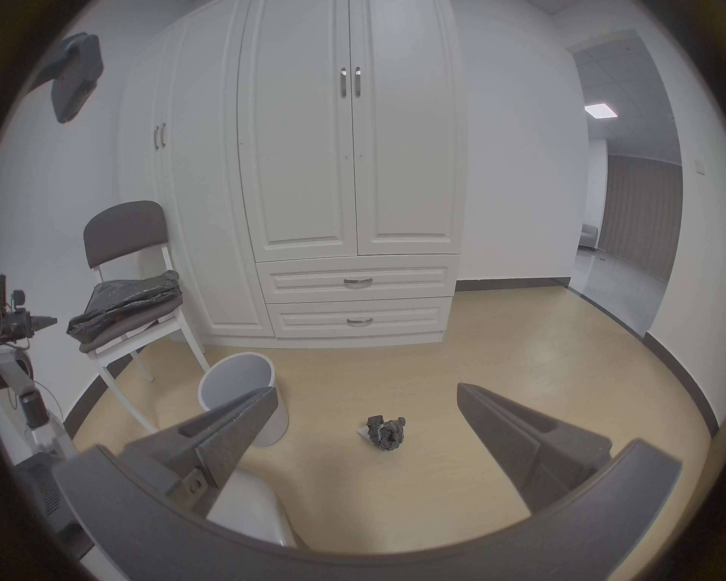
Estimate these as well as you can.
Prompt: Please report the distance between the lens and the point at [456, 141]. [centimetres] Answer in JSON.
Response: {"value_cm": 52.5}

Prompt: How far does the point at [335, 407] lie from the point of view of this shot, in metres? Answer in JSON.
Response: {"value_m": 0.626}

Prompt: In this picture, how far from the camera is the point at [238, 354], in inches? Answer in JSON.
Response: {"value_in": 20.8}

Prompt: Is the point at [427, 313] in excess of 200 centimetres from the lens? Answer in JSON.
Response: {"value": false}

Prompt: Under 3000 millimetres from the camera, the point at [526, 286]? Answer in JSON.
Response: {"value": true}

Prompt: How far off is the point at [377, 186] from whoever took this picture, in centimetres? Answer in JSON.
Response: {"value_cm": 60.0}

